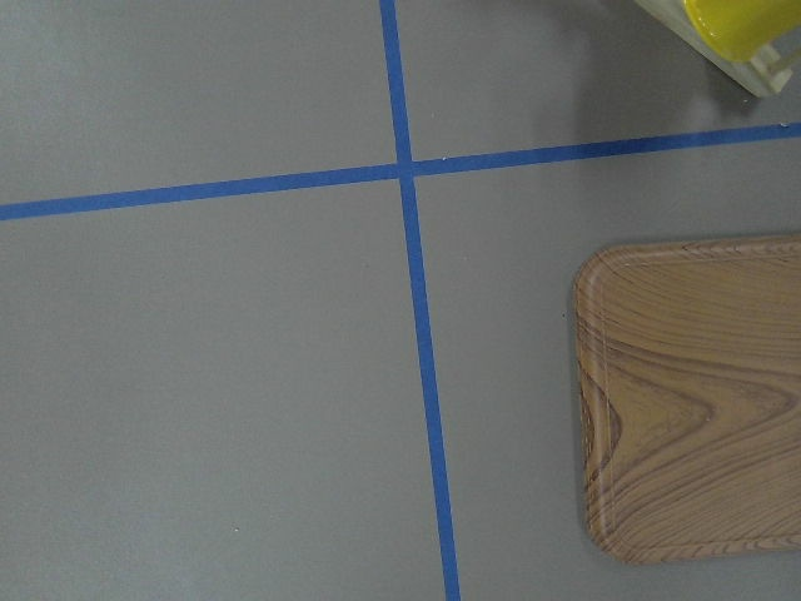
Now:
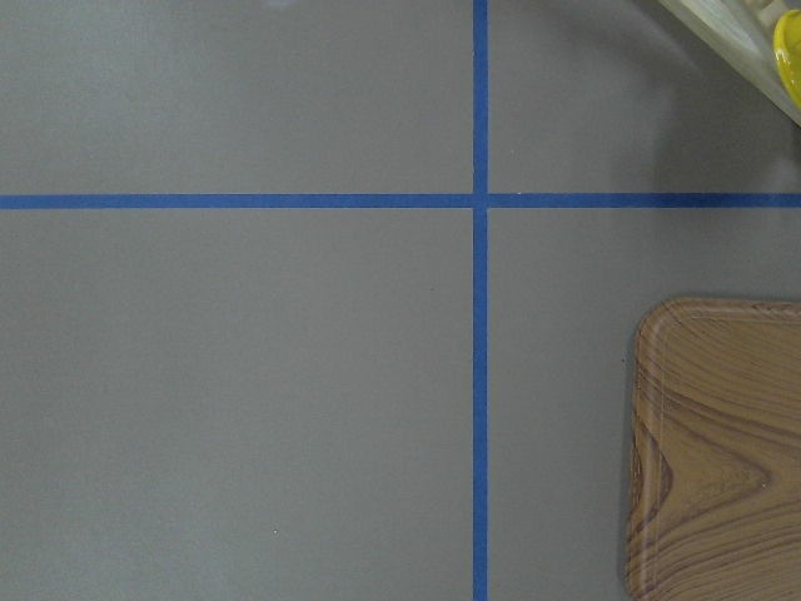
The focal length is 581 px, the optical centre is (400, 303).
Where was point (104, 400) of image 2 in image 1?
[38, 421]
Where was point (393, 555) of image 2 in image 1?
[359, 535]
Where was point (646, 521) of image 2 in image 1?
[600, 468]
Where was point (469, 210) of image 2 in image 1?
[396, 181]
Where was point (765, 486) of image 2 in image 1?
[709, 420]
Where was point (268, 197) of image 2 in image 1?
[184, 189]
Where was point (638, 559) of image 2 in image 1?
[597, 505]
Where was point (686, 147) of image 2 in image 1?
[604, 94]
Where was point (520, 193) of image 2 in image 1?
[444, 158]
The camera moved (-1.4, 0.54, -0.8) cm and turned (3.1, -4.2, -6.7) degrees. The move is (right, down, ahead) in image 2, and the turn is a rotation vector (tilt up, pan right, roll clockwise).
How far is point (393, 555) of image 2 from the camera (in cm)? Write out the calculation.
Same point in image 1: (359, 535)
Lens distortion: small
With the camera's turn undone = (359, 535) rotated by (-3.1, 4.2, 6.7) degrees = (372, 567)
Parallax in x = 372 - 393 = -21 px
Pixels from centre = 372 - 400 = -28 px
Depth = (focal length * move right - pixels from centre * move ahead) / parallax = (581 * (-1.4) - (-28) * (-0.8)) / (-21) = (-813.4 - 22.4) / (-21) = -835.8 / (-21) = 39.8 cm
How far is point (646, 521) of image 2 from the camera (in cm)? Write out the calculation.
Same point in image 1: (600, 468)
Lens distortion: small
With the camera's turn undone = (600, 468) rotated by (-3.1, 4.2, 6.7) degrees = (629, 534)
Parallax in x = 629 - 646 = -17 px
Pixels from centre = 629 - 400 = 229 px
Depth = (focal length * move right - pixels from centre * move ahead) / parallax = (581 * (-1.4) - 229 * (-0.8)) / (-17) = (-813.4 - (-183.2)) / (-17) = -630.2 / (-17) = 37.1 cm
